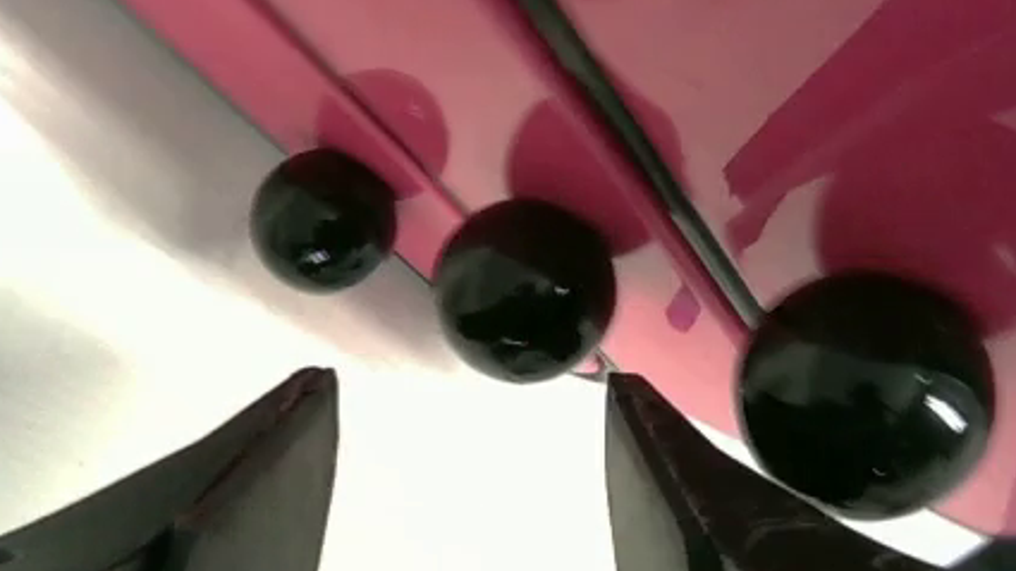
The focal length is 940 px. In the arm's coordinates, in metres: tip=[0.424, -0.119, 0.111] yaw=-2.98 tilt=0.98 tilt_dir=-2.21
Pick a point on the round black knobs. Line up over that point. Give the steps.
Round black knobs: at (524, 285)
Spot straight below the gripper: (170, 281)
Gap right in the image ≈ 0.005 m
Gap up in the image ≈ 0.018 m
Image right, in the arm's axes = (cos(yaw), sin(yaw)) = (cos(-2.98), sin(-2.98)) = (-0.987, -0.161)
Image up, in the arm's axes = (-sin(yaw), cos(yaw)) = (0.161, -0.987)
Move = gap right × image right + gap up × image up = 0.005 × (-0.987, -0.161) + 0.018 × (0.161, -0.987) = (-0.002, -0.019) m
New position = tip + move = (0.424, -0.119) + (-0.002, -0.019) = (0.422, -0.138) m
Distance to move = √((-0.002)² + (-0.019)²) = 0.019 m
Lined up to begin with (within 0.02 m)? 0.019 < 0.02, so yes
